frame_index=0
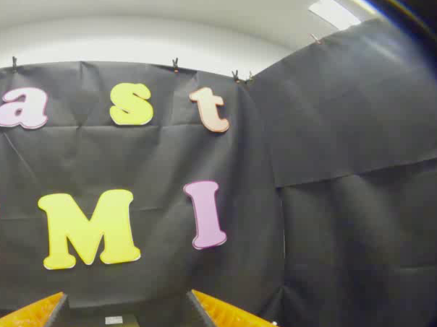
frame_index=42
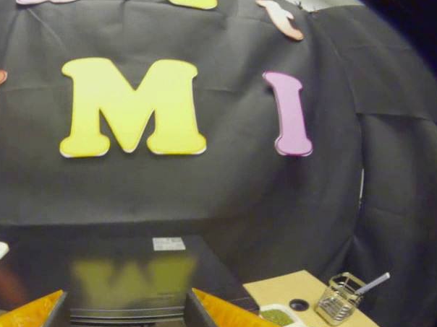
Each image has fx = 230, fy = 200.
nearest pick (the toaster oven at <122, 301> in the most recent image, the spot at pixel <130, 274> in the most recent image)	the toaster oven at <122, 301> in the most recent image
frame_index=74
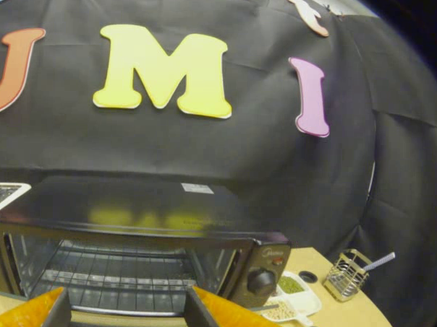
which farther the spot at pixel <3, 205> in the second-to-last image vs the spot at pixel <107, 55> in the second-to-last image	the spot at pixel <107, 55> in the second-to-last image
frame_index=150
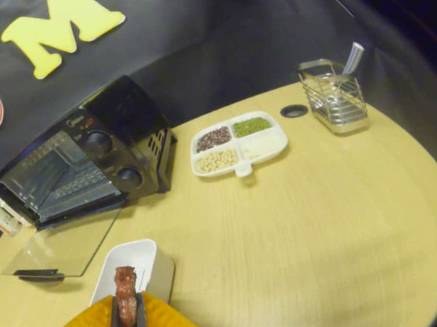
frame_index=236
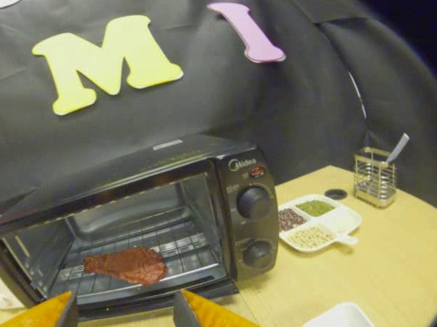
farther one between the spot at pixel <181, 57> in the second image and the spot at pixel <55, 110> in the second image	the spot at pixel <181, 57> in the second image
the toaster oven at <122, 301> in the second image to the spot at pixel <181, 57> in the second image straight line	65.2 cm
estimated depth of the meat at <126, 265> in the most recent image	24.9 cm
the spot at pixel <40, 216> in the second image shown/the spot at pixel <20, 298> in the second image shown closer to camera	the spot at pixel <20, 298> in the second image shown
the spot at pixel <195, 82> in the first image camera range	120.8 cm
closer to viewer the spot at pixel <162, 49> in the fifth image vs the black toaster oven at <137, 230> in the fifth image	the black toaster oven at <137, 230> in the fifth image
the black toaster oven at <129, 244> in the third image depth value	18.1 cm
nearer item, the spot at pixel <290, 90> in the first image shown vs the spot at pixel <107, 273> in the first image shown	the spot at pixel <107, 273> in the first image shown
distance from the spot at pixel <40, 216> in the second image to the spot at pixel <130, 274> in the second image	34.0 cm
